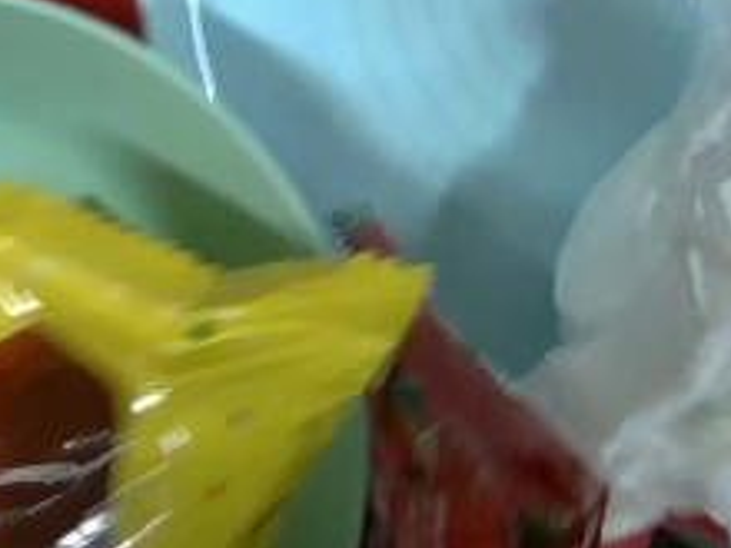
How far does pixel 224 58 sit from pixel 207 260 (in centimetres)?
4.1

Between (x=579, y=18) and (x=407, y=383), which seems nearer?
(x=407, y=383)

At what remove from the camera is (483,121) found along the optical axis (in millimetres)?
201

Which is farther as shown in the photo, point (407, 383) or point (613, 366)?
point (613, 366)

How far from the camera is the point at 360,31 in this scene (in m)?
0.191

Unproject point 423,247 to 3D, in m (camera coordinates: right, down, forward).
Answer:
(0.009, -0.005, 0.198)

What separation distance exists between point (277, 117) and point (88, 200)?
0.037 m

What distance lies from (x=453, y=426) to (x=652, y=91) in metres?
0.104

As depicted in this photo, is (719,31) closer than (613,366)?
No

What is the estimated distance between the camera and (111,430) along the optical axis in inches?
4.40

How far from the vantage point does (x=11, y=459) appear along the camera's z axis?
0.113 metres

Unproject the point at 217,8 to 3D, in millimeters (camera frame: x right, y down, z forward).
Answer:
(-25, -44, 177)

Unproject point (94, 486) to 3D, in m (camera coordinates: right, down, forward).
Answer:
(-0.029, 0.023, 0.113)

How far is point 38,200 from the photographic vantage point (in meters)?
0.117

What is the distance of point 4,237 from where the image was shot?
112 mm

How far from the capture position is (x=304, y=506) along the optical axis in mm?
143

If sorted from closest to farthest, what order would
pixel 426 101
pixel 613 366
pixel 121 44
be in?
pixel 121 44 < pixel 613 366 < pixel 426 101

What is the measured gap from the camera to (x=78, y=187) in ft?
0.537

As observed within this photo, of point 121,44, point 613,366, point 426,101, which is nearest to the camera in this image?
point 121,44

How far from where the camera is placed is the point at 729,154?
0.181 meters

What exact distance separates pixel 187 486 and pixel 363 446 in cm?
3.3

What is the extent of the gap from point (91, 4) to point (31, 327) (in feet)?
0.274

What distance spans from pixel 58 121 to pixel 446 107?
75 millimetres
